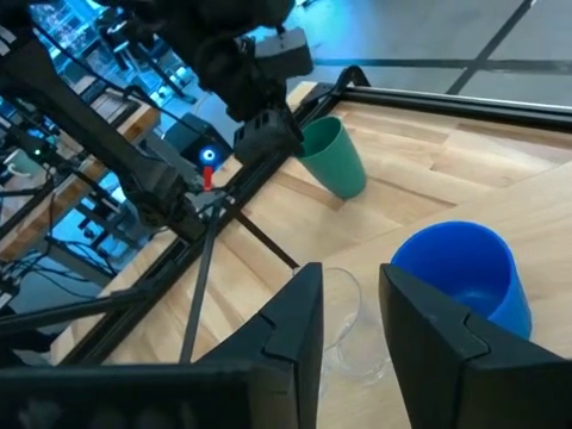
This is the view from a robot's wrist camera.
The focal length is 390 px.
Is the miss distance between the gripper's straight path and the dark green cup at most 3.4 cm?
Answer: No.
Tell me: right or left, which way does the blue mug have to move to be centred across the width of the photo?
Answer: Left.
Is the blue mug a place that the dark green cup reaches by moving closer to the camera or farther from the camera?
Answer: Closer.
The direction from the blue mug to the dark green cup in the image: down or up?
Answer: Up.
